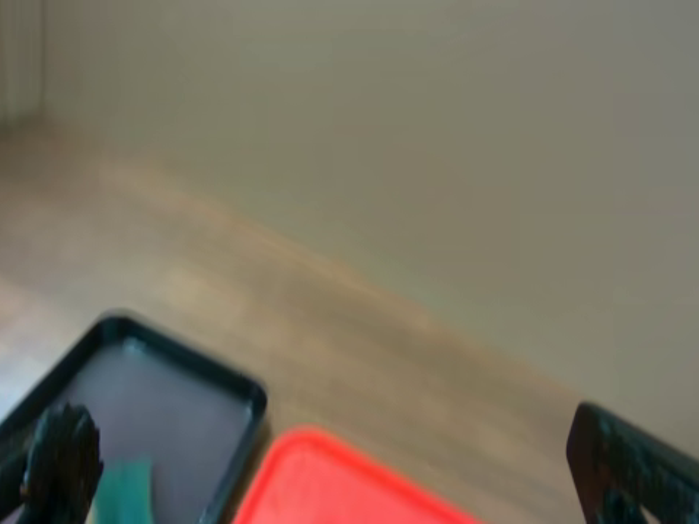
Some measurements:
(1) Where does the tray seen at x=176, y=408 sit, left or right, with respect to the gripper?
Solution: left
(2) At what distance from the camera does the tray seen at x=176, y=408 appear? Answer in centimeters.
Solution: approximately 46.5 centimetres
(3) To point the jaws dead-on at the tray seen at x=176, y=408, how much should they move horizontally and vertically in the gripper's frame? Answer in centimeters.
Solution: left by 15.4 centimetres, down by 26.1 centimetres
